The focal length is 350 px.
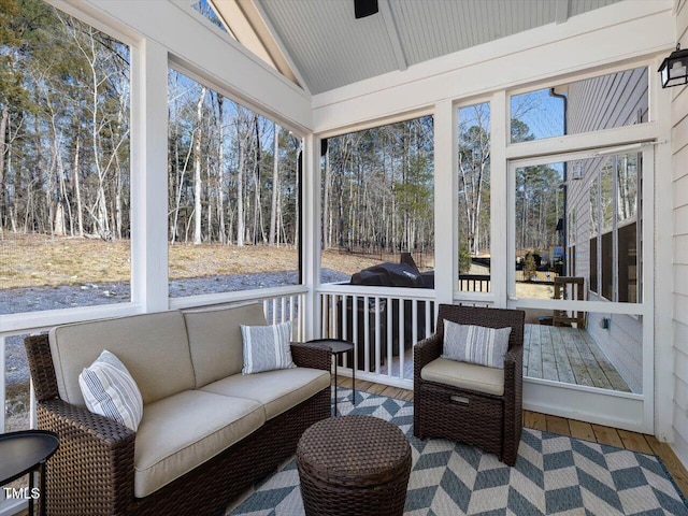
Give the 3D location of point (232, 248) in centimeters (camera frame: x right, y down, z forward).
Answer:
(-103, -8, 321)

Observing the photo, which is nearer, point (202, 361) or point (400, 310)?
point (202, 361)

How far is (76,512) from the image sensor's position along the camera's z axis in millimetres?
1492

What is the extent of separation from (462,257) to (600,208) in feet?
3.85

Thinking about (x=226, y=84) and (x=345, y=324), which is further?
(x=345, y=324)

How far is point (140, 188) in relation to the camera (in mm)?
2426

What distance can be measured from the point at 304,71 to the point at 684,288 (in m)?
3.87

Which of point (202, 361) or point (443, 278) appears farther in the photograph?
point (443, 278)

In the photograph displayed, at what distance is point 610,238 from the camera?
9.38 feet

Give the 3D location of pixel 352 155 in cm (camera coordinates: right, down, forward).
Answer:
(9, -118, 400)

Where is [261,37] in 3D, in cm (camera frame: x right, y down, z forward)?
(-85, -228, 359)

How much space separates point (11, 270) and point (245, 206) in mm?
1790

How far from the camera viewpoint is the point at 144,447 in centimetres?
153

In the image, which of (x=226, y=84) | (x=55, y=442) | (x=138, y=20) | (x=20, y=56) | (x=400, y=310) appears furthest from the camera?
(x=400, y=310)

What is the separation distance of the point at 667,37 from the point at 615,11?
41cm

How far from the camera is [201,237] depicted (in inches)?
115

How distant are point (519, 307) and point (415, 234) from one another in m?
1.18

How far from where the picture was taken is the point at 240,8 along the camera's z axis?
3346 mm

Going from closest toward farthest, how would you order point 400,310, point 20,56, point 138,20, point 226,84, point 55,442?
point 55,442 → point 20,56 → point 138,20 → point 226,84 → point 400,310

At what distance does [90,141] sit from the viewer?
2211 millimetres

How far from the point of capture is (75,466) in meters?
1.50

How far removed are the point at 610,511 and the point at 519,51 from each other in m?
3.31

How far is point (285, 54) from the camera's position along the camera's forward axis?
3707 millimetres
